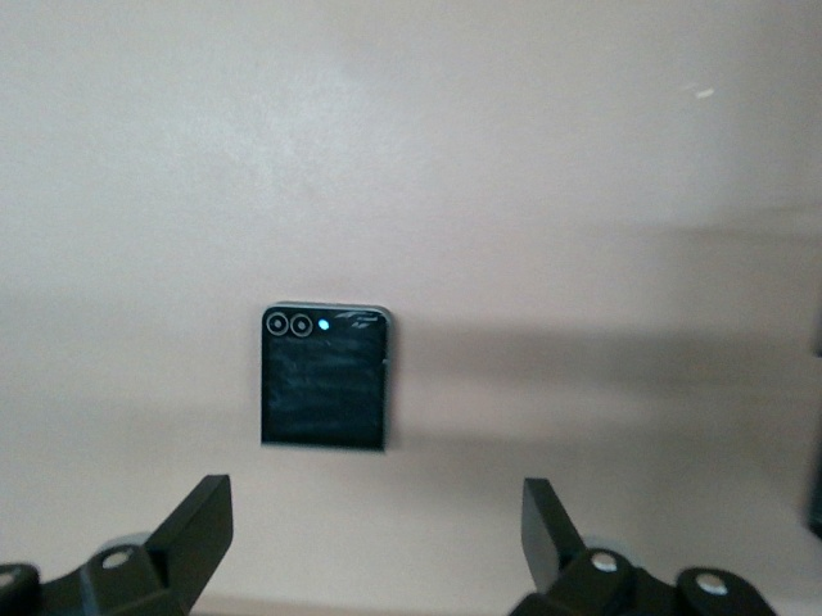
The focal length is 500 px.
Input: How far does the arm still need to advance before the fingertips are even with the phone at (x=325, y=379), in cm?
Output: about 11.7 centimeters
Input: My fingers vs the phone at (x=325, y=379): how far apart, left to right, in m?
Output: left 0.038 meters
